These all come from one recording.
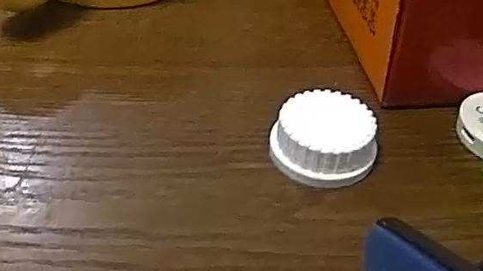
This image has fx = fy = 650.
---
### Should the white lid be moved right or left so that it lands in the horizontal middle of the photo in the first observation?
left

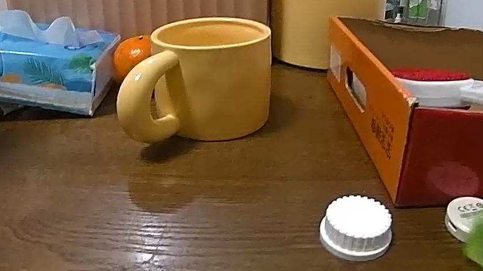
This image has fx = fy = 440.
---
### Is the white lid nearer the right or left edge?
right

